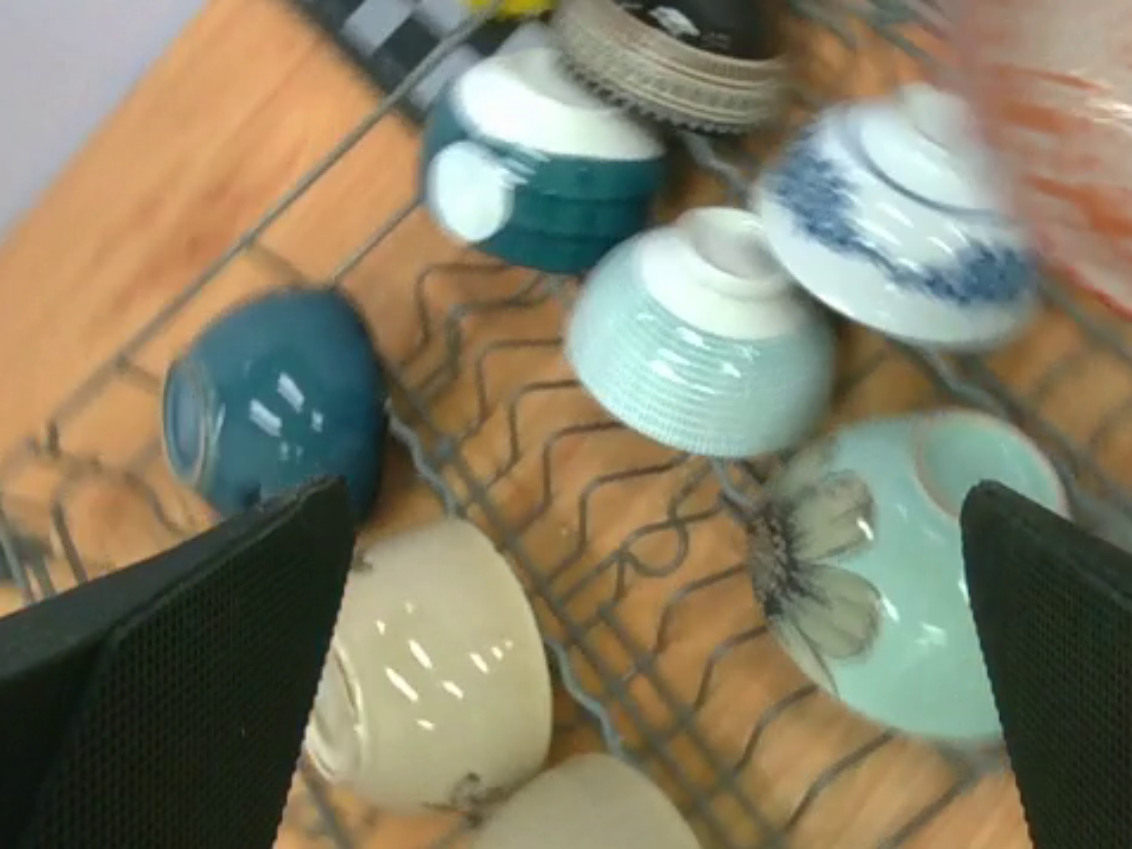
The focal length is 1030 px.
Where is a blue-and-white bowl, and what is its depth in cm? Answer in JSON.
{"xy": [902, 219], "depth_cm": 35.7}
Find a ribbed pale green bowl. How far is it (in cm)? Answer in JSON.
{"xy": [694, 345], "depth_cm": 37.5}
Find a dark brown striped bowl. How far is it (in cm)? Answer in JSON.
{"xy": [677, 17], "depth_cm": 42.4}
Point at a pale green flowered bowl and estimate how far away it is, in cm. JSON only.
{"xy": [891, 563], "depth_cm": 31.1}
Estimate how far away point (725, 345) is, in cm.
37.5
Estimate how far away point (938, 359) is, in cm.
42.8
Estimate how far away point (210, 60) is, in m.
0.670
